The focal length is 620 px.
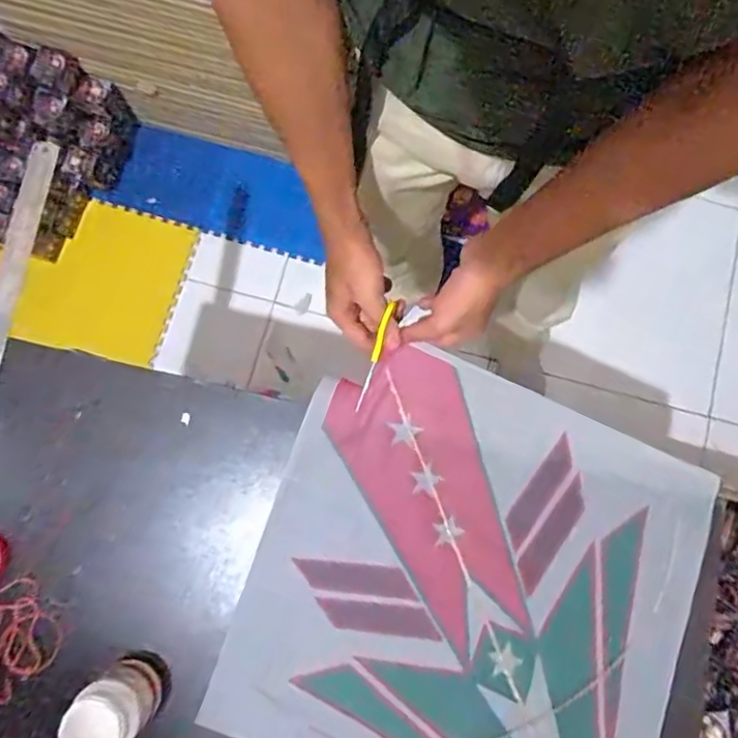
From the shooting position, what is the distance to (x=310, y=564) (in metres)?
0.627

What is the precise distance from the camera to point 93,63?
1158 mm

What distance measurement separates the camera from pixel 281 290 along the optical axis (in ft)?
4.602

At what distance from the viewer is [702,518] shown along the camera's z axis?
61.3 cm

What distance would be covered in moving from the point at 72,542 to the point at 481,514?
1.305 ft

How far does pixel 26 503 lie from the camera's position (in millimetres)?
647

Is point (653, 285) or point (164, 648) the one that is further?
point (653, 285)

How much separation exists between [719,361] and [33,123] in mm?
1523

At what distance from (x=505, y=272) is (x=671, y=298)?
110.8cm

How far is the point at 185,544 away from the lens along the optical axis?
2.082ft

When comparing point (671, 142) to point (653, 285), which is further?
point (653, 285)

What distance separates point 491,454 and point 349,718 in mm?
280

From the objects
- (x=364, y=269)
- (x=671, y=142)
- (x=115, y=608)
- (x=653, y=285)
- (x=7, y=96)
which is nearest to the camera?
(x=671, y=142)

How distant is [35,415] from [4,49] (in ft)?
2.944

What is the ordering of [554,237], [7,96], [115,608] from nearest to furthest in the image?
[554,237] → [115,608] → [7,96]

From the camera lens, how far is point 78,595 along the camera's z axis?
24.97 inches

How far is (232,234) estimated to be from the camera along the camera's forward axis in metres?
1.413

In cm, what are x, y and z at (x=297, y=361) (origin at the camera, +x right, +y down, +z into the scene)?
(-15.6, -2.0, 139.6)

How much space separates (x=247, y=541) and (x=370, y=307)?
10.08 inches

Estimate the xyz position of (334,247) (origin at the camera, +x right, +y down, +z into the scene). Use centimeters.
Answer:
(-3.1, -11.4, 57.6)

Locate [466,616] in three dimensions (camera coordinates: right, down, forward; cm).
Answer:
(9.5, 23.6, 61.9)

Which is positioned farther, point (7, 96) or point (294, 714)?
point (7, 96)

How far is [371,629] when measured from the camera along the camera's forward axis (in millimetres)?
620
